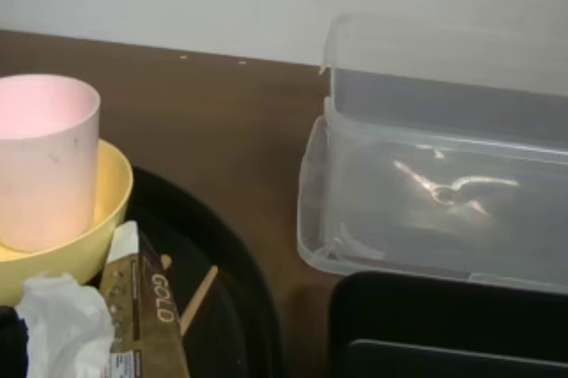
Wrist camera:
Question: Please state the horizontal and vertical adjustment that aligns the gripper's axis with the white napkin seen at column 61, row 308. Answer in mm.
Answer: You'd move 92 mm left and 83 mm down.

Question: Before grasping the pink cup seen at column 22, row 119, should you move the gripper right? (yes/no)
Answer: no

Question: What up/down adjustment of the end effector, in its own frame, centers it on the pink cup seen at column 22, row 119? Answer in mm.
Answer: You'd move 62 mm down.

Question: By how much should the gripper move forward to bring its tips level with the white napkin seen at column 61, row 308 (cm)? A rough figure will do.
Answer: Estimated 10 cm.

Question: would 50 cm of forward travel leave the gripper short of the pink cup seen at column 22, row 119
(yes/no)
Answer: no

